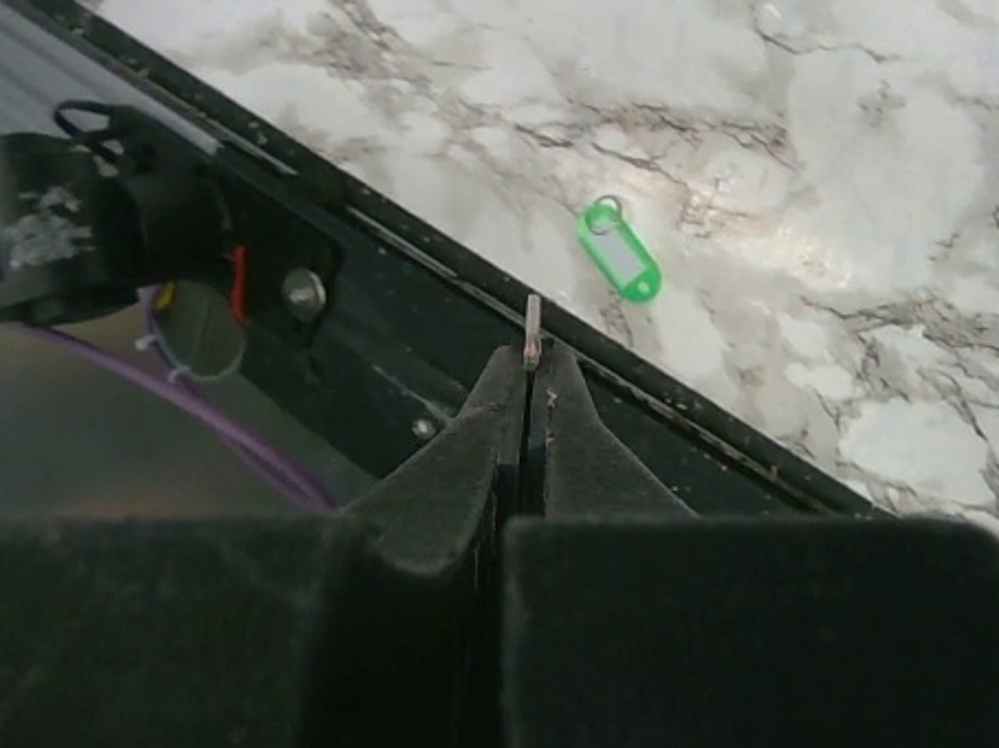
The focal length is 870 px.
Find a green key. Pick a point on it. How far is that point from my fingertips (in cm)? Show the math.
Where the fingertips would meet: pixel (538, 372), depth ≈ 14.9 cm
Green key: pixel (608, 240), depth ≈ 38.7 cm
Forward = object depth − fingertip depth = 38.7 − 14.9 = 23.8 cm
Right of the fingertips ≈ 2.2 cm
Down from the fingertips ≈ -2.7 cm
Straight-line distance = √(forward² + right² + down²) = √(23.8² + 2.2² + (-2.7)²) = 24.1 cm
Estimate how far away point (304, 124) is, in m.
0.468
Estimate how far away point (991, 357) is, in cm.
31.8
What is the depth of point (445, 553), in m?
0.067
